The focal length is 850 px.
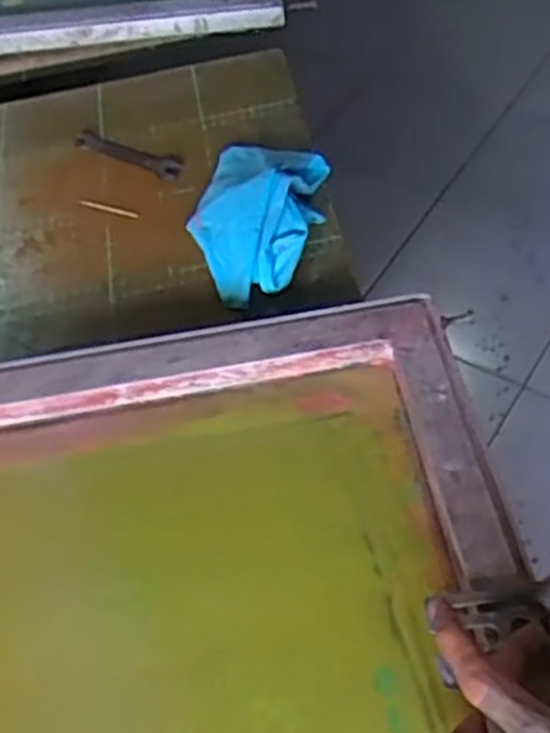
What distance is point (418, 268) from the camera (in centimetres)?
202.4

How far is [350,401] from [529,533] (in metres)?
0.990

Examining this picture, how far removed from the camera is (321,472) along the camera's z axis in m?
0.580

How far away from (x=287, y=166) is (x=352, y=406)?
225mm

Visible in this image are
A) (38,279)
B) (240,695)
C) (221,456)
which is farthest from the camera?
(38,279)

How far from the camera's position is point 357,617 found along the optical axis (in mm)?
522

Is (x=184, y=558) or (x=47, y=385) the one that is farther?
(x=47, y=385)

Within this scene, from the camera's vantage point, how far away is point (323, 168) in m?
0.743

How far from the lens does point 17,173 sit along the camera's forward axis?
31.67 inches

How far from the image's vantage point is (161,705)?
19.33 inches

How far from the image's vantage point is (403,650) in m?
0.507

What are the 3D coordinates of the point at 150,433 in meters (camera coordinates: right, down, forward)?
(-0.087, 0.046, 0.601)

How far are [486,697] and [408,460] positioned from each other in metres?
0.195

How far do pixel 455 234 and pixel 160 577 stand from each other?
164.1cm

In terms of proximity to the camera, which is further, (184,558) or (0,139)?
(0,139)

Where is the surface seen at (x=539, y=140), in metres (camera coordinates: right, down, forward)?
(0.644, -0.551, 2.023)

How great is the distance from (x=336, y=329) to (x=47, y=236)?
0.293 metres

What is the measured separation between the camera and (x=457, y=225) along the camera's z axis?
202.7 centimetres

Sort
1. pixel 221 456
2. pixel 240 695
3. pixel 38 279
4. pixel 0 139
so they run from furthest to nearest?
pixel 0 139, pixel 38 279, pixel 221 456, pixel 240 695

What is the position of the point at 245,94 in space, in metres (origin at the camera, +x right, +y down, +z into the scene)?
(-0.030, -0.277, 0.852)

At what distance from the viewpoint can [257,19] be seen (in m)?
0.886

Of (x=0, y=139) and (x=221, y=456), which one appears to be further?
(x=0, y=139)

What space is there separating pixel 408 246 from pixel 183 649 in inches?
63.62
